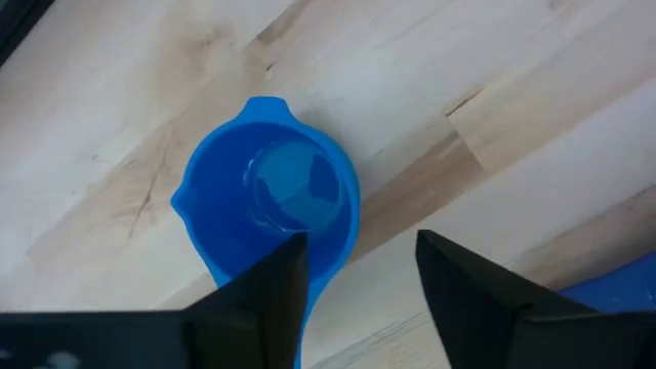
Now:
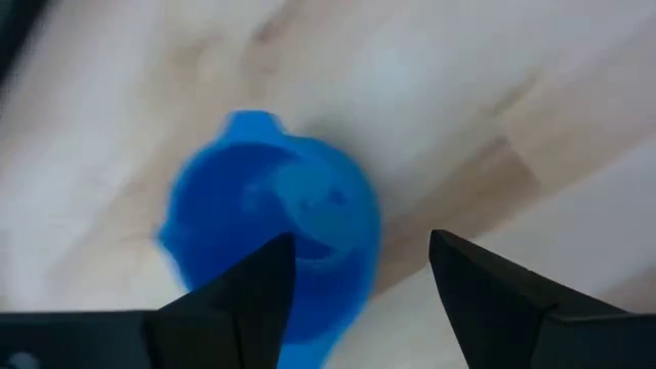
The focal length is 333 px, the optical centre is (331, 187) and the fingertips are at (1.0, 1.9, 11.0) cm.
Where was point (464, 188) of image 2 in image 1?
[425, 171]
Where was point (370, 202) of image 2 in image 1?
[353, 181]
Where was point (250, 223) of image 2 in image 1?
[249, 195]
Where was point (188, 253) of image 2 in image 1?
[197, 216]
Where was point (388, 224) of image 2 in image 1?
[365, 199]
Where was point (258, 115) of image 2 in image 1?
[273, 100]
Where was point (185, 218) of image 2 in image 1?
[197, 185]
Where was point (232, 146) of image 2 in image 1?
[249, 122]
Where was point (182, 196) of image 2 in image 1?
[199, 165]
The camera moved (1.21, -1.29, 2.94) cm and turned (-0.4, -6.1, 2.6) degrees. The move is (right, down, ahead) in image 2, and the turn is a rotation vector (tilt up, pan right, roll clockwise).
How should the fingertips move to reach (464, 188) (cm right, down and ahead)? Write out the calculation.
Match in image 1: (425, 171)
Lens distortion: small
Corrected for the turn = (425, 171) rotated by (0.4, 6.1, -2.6) degrees = (464, 163)
Parallax in y = 163 - 188 = -25 px
Pixels from centre = 163 - 187 = -24 px
Depth = (focal length · move down - pixels from centre · move ahead) / parallax = (333 · (-1.29) - (-24) · 2.94) / (-25) = (-429.57 - (-70.56)) / (-25) = -359.01 / (-25) = 14.4 cm
Right of the camera = (x - centre x) · depth / focal length = (464 - 331) · 14.4 / 333 = 5.8 cm
Down from the camera = (y - centre y) · depth / focal length = (188 - 187) · 14.4 / 333 = 0.0 cm
From the fingertips = (right, down, depth) - fingertips = (5.8, 0.0, 14.4) - (1.0, 1.9, 11.0) = (4.8, -1.9, 3.4) cm
Is that point where the fingertips would close? no
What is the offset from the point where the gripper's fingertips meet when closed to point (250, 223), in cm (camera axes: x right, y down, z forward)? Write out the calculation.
Match in image 1: (249, 195)
Lens distortion: small
Corrected for the turn = (249, 195) rotated by (0.4, 6.1, -2.6) degrees = (286, 195)
Parallax in x = 286 - 250 = 36 px
Pixels from centre = 286 - 331 = -45 px
Depth = (focal length · move right - pixels from centre · move ahead) / parallax = (333 · 1.21 - (-45) · 2.94) / 36 = (402.93 - (-132.3)) / 36 = 535.23 / 36 = 14.9 cm
Right of the camera = (x - centre x) · depth / focal length = (250 - 331) · 14.9 / 333 = -3.6 cm
Down from the camera = (y - centre y) · depth / focal length = (223 - 187) · 14.9 / 333 = 1.6 cm
From the fingertips = (right, down, depth) - fingertips = (-3.6, 1.6, 14.9) - (1.0, 1.9, 11.0) = (-4.6, -0.3, 3.9) cm
Is that point where the fingertips would close? no
